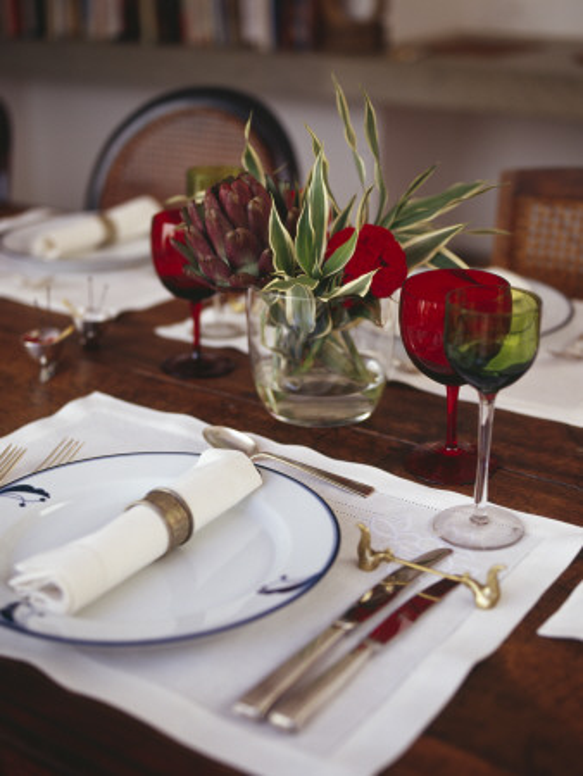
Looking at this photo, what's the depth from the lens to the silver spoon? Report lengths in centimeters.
121.5 centimeters
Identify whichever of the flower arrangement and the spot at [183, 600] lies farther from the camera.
the flower arrangement
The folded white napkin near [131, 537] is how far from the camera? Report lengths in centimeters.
101.0 centimeters
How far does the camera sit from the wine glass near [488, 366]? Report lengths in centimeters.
105.4 centimeters
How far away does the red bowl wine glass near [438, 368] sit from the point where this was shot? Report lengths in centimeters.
116.9 centimeters
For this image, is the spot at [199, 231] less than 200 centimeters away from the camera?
yes
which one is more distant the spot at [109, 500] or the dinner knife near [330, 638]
the spot at [109, 500]
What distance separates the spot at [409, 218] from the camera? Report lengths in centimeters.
126.3 centimeters
